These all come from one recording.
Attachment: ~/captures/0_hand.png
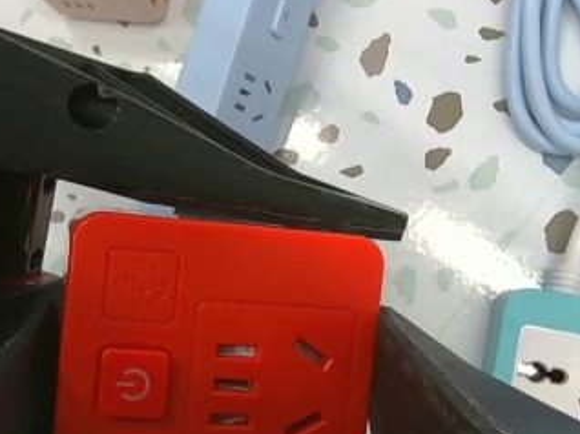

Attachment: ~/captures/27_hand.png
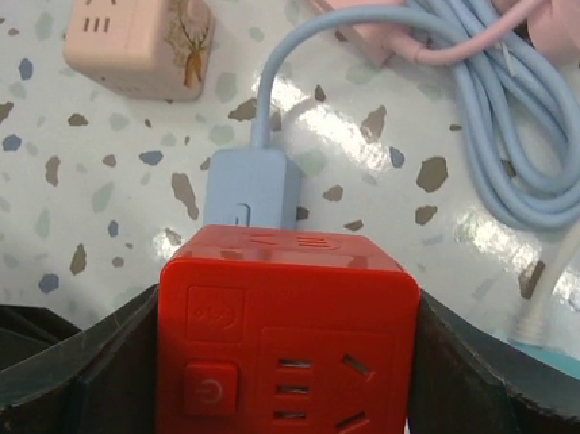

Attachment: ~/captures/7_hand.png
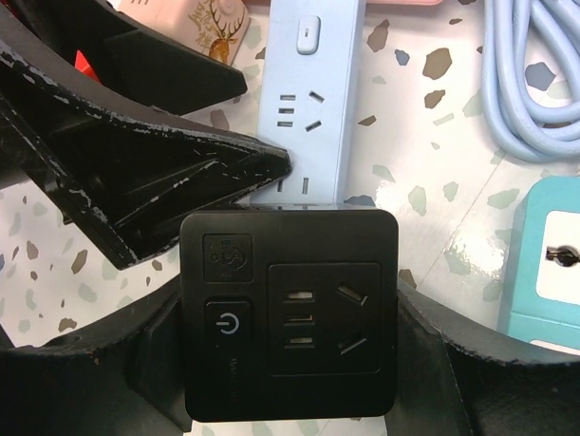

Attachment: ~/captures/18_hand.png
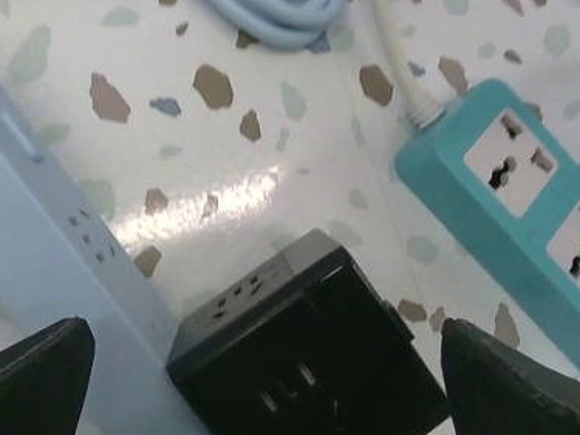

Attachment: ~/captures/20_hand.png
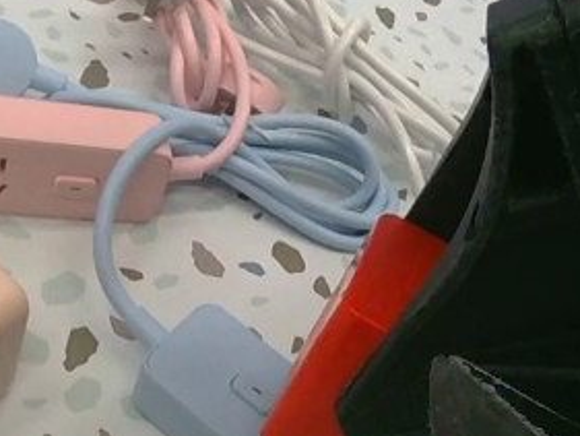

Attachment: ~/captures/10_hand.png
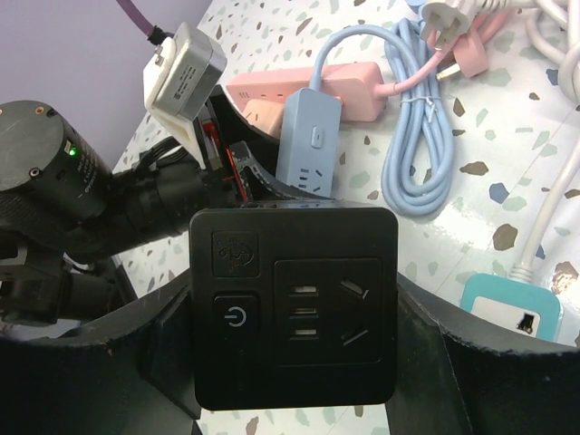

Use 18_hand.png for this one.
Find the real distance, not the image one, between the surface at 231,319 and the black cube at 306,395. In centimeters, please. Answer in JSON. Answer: {"answer_cm": 2.9}
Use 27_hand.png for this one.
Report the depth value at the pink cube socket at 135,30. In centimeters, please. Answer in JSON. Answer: {"answer_cm": 26.7}
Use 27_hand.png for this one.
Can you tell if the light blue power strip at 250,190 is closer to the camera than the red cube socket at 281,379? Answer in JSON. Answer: {"answer": false}
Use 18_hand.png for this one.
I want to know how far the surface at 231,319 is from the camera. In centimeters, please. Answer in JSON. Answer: {"answer_cm": 16.3}
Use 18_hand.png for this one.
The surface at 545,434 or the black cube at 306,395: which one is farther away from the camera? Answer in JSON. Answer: {"answer": "black cube at 306,395"}
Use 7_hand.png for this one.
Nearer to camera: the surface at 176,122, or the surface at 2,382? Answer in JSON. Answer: {"answer": "surface at 2,382"}
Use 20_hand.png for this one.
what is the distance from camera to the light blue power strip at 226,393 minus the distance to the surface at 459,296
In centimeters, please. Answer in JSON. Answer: {"answer_cm": 10.2}
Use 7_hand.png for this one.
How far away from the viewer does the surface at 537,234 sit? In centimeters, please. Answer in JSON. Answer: {"answer_cm": 14.2}
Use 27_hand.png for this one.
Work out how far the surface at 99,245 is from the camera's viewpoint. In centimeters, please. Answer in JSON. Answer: {"answer_cm": 32.4}
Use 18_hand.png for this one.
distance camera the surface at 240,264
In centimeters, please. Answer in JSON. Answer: {"answer_cm": 22.9}
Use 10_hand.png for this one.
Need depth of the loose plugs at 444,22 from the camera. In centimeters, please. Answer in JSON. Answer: {"answer_cm": 24.5}
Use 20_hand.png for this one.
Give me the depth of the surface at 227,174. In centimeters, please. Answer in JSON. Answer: {"answer_cm": 37.3}
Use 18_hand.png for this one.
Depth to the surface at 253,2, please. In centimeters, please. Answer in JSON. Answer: {"answer_cm": 23.3}
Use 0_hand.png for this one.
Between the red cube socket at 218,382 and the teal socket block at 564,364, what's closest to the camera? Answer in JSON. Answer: {"answer": "red cube socket"}
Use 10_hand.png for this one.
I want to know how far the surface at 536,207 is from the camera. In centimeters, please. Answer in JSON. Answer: {"answer_cm": 23.3}
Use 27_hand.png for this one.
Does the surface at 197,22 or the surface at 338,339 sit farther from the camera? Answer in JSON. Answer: {"answer": "surface at 197,22"}
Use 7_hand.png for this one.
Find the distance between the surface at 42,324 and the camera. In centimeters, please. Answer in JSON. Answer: {"answer_cm": 28.5}
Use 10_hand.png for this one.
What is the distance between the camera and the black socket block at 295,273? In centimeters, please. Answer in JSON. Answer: {"answer_cm": 10.2}
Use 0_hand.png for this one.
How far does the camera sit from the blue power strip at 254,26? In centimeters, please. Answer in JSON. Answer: {"answer_cm": 28.8}
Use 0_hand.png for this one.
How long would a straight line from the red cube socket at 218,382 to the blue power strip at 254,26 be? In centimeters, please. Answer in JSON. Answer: {"answer_cm": 19.3}
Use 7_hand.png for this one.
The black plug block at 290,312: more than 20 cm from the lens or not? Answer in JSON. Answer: {"answer": false}
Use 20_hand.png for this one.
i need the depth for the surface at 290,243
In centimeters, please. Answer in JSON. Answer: {"answer_cm": 37.9}
